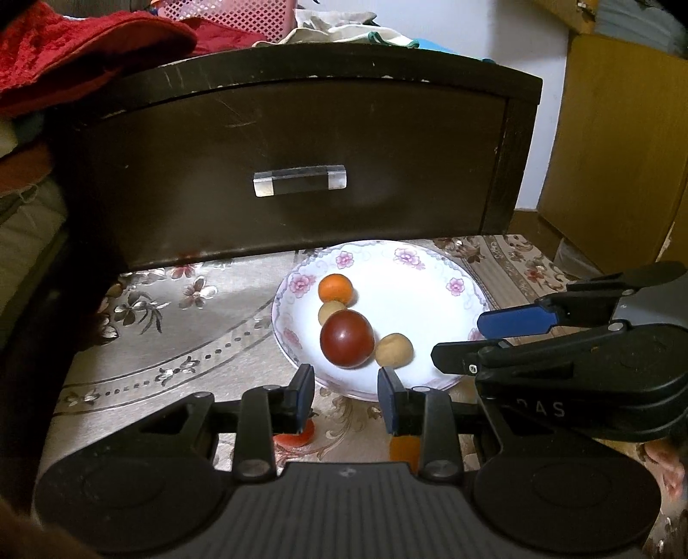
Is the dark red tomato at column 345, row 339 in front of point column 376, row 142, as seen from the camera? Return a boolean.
true
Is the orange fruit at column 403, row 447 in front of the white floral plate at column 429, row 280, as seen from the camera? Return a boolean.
true
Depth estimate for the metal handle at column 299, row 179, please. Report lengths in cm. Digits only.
28.3
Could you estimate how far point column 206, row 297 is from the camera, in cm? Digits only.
30.2
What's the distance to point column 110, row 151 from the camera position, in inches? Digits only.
9.0
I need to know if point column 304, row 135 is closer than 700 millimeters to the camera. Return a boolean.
true
